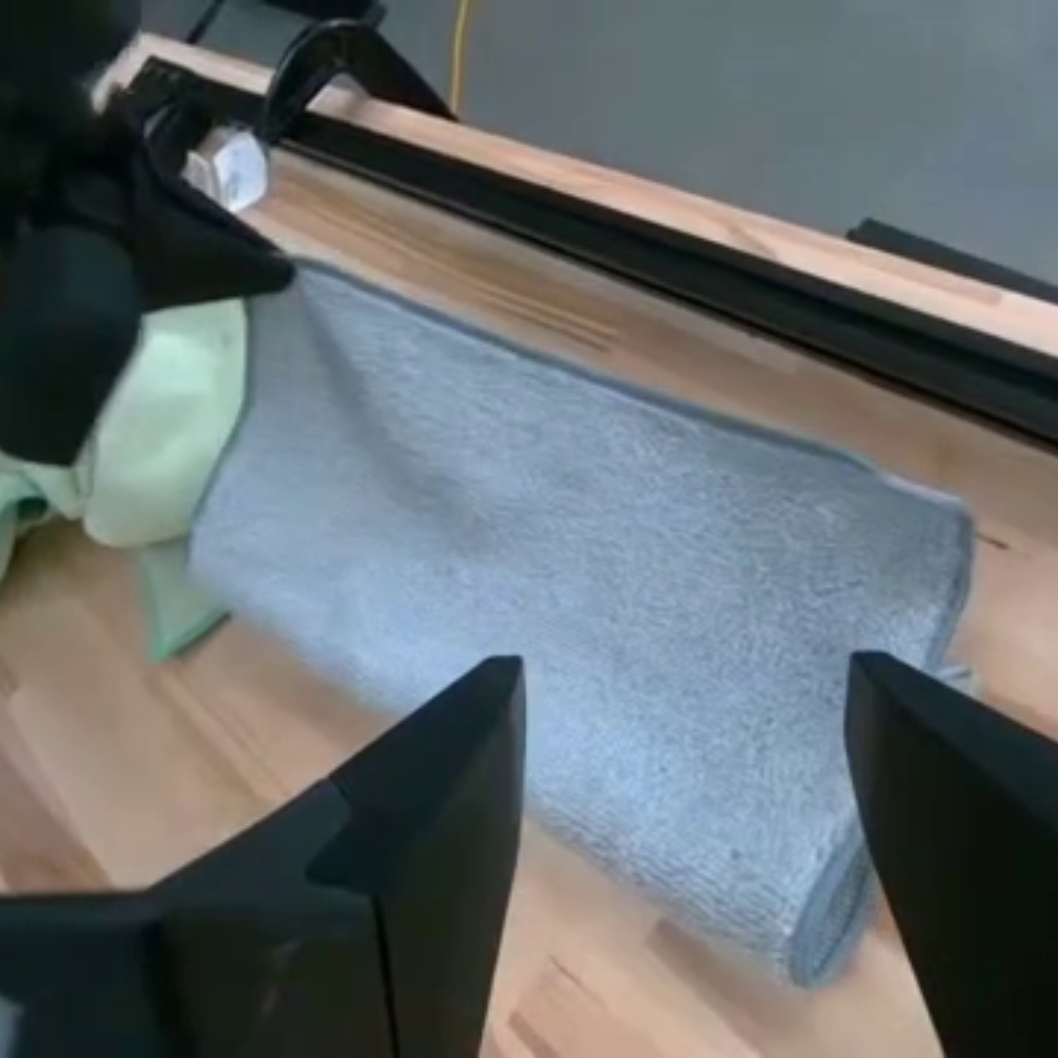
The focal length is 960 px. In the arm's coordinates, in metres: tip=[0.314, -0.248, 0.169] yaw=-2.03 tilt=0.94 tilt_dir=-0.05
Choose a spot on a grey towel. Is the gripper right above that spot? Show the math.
Grey towel: pixel (474, 504)
Going straight down, the gripper lands at: (968, 883)
Gap right in the image ≈ -0.151 m
Gap up in the image ≈ 0.140 m
Image right, in the arm's axes = (cos(yaw), sin(yaw)) = (cos(-2.03), sin(-2.03)) = (-0.443, -0.896)
Image up, in the arm's axes = (-sin(yaw), cos(yaw)) = (0.896, -0.443)
Move = gap right × image right + gap up × image up = -0.151 × (-0.443, -0.896) + 0.140 × (0.896, -0.443) = (0.192, 0.073) m
New position = tip + move = (0.314, -0.248) + (0.192, 0.073) = (0.506, -0.175) m
Length of the move = √(0.192² + 0.073²) = 0.205 m
Lined up (within 0.02 m)? 0.205 ≥ 0.02, so no
